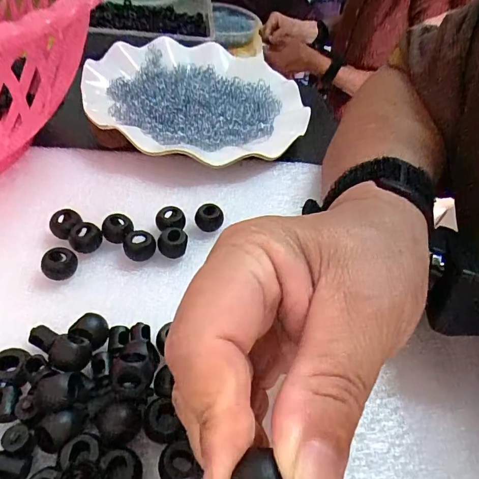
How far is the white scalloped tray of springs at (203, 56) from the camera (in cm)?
34.8
